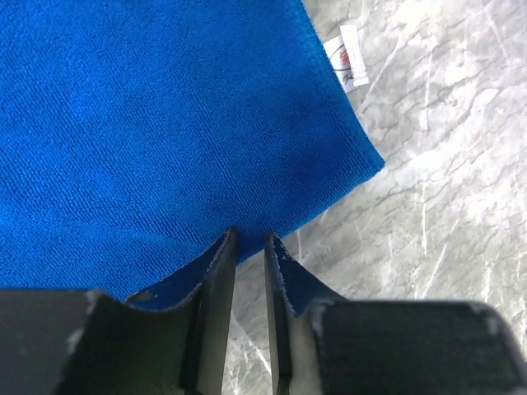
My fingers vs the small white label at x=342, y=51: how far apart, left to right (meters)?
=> right 0.044
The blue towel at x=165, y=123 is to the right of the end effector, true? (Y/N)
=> N
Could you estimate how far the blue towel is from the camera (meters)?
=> 0.131
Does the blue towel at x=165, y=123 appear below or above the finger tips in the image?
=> above
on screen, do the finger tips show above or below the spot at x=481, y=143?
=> below
